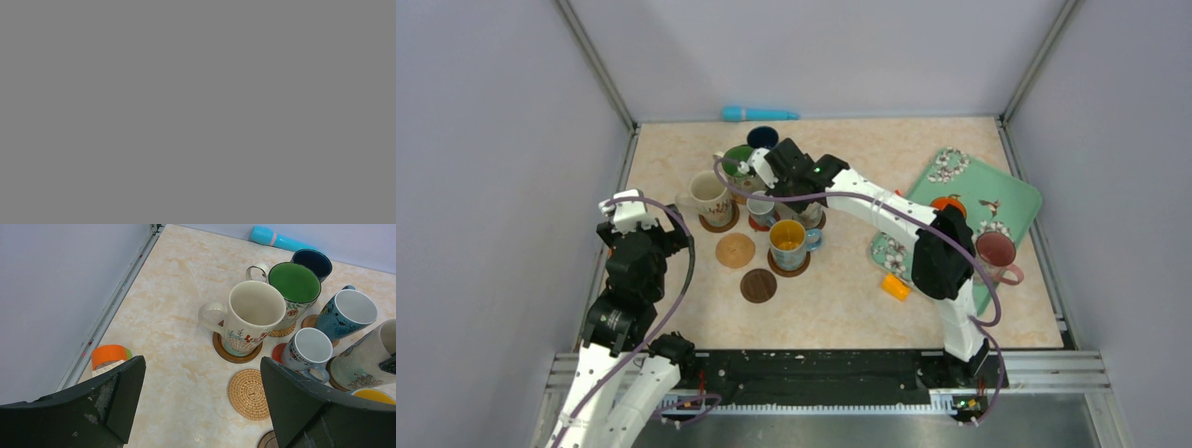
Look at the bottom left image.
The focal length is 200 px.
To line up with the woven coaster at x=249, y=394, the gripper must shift right.
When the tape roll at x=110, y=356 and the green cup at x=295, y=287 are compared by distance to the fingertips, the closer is the tape roll.
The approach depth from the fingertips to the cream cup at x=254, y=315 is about 19.9 cm.
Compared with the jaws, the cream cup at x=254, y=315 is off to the right.
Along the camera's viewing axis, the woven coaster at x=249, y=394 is 39.1 cm out.
